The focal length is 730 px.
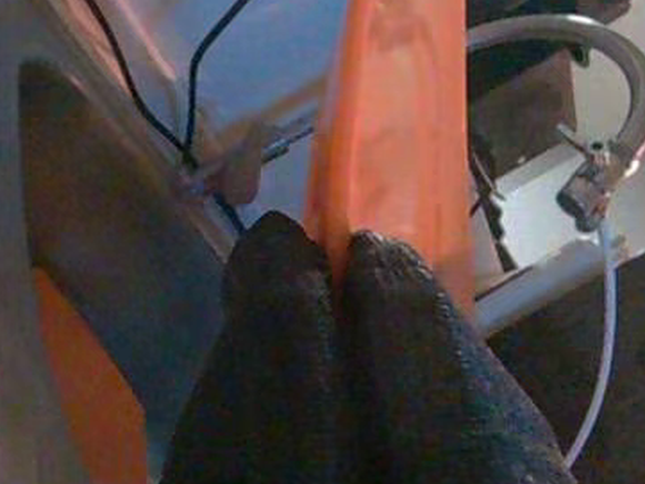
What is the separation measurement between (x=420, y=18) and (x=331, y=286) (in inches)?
3.97

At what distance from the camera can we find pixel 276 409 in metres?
0.064

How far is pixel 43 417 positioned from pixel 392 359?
154mm

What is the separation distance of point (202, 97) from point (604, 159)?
0.316 metres

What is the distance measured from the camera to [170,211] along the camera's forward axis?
0.553m

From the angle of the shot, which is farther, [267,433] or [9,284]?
[9,284]

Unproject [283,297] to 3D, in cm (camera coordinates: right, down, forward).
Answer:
(-0.4, 0.6, 7.3)

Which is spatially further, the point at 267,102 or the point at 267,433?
the point at 267,102

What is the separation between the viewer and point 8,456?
167 mm

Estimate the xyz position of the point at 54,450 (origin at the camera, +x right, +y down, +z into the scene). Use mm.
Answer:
(-72, 56, 191)

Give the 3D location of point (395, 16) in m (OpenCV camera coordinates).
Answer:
(0.015, -0.045, 0.144)

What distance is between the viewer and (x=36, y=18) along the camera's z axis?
1.279 ft

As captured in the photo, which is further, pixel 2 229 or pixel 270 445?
pixel 2 229

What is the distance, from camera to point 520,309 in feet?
2.508

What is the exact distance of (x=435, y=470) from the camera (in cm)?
6.1

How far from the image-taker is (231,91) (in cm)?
60.4

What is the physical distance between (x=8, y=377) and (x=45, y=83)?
0.852 feet

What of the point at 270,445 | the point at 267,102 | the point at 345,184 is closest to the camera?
the point at 270,445

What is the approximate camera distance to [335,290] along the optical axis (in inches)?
3.33

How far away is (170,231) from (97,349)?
10.9cm

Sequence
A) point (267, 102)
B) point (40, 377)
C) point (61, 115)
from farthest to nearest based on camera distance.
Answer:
point (267, 102) > point (61, 115) > point (40, 377)

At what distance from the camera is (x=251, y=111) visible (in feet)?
2.043

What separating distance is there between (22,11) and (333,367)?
368 millimetres
